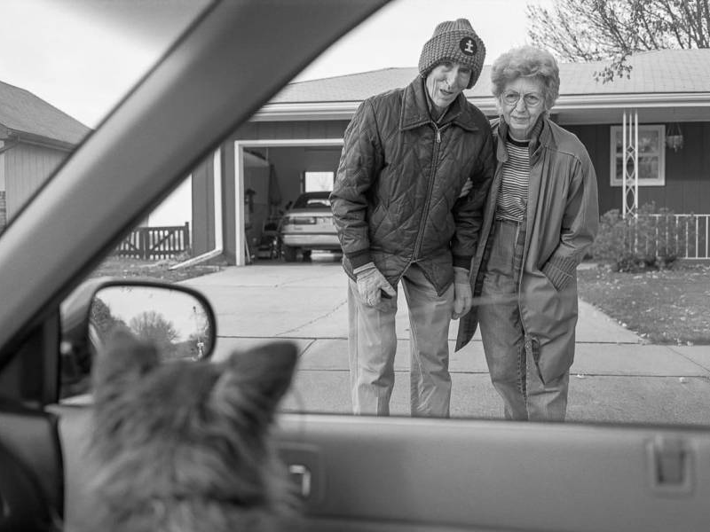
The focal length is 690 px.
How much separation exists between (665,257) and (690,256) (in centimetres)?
227

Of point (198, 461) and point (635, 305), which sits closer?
point (198, 461)

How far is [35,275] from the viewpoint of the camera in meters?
1.25

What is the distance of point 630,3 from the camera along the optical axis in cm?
460

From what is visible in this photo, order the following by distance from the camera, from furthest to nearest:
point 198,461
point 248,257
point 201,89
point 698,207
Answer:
point 698,207 > point 248,257 > point 201,89 > point 198,461

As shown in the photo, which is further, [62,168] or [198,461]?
[62,168]

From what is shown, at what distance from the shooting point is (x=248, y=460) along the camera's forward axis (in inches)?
35.1

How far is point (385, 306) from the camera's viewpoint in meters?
2.91

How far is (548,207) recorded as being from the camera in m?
2.84

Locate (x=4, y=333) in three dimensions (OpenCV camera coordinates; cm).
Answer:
(-66, 13, 130)

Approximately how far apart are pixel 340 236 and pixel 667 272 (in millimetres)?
2959

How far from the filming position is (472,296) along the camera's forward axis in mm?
3002

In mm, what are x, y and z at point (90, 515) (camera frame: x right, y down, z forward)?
(-386, 365, 1011)

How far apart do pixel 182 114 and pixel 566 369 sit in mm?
2061

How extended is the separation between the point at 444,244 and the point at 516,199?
349 millimetres

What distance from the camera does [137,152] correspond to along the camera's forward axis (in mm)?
1197

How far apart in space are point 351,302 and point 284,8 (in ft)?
6.34

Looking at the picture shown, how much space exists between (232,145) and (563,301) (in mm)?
1660

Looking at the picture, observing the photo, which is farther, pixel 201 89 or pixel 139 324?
pixel 139 324

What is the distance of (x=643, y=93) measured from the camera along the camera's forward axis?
11.2 metres

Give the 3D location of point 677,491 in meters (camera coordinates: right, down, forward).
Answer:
(0.58, 0.41, 1.24)

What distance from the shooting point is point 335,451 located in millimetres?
1341

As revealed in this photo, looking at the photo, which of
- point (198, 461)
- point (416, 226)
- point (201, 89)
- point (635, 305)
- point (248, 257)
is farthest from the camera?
point (248, 257)
